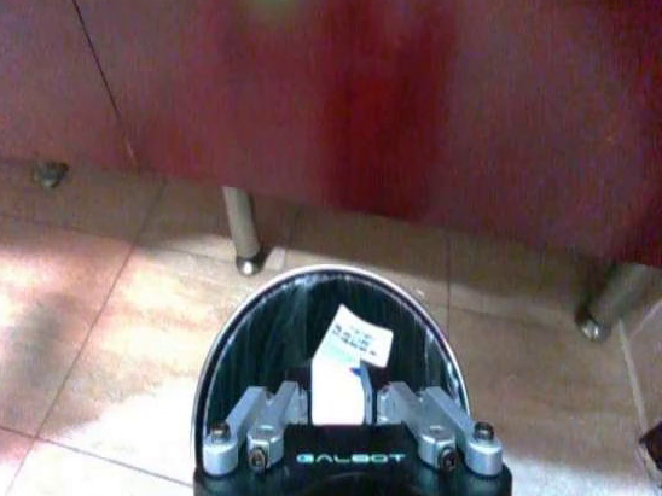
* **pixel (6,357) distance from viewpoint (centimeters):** 65
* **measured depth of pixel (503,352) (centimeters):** 66
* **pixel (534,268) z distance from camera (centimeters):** 75
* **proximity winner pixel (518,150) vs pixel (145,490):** pixel (518,150)
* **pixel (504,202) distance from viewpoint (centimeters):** 50
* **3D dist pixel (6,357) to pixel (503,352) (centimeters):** 85
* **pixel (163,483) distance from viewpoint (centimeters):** 56
